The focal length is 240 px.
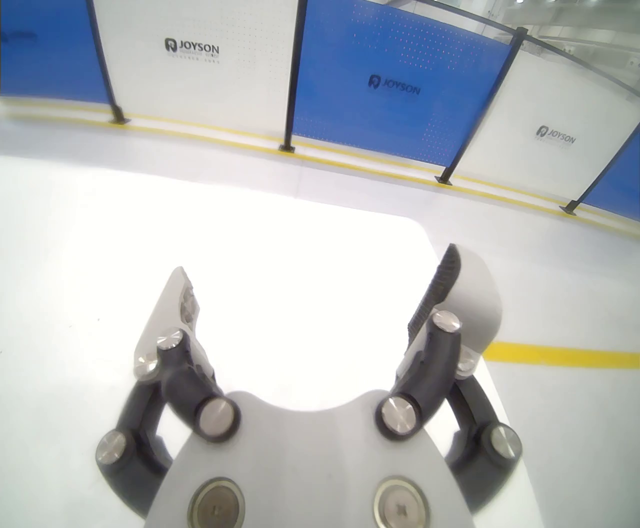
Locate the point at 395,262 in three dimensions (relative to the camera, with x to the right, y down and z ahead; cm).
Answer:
(11.0, 1.3, 34.3)

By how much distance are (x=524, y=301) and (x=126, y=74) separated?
311.7 cm

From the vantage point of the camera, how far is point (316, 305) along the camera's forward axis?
0.885 feet

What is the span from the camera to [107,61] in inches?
64.77

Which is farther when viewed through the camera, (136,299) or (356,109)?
(356,109)

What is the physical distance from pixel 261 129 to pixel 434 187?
5.093 ft

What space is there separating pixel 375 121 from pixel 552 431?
2110 millimetres

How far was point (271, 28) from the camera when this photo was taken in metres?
1.52

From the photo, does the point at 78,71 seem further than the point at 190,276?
Yes

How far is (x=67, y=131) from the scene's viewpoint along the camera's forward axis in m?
1.68

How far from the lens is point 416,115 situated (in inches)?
73.00

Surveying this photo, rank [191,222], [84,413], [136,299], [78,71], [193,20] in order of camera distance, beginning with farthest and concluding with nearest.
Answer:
[78,71], [193,20], [191,222], [136,299], [84,413]

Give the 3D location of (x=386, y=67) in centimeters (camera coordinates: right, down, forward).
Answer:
(48.5, -130.8, 165.1)

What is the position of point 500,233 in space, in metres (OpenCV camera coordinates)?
(1.373, -0.153, 1.765)

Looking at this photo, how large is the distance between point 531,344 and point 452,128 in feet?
5.39

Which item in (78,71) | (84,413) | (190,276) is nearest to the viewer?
(84,413)

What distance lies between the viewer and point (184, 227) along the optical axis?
0.32 metres

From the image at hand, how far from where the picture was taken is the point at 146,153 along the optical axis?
165.4cm

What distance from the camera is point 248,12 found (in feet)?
4.79

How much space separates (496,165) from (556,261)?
958 millimetres

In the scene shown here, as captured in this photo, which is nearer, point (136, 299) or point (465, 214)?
point (136, 299)

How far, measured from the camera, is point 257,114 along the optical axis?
189.5cm

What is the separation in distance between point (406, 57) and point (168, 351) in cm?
216.4
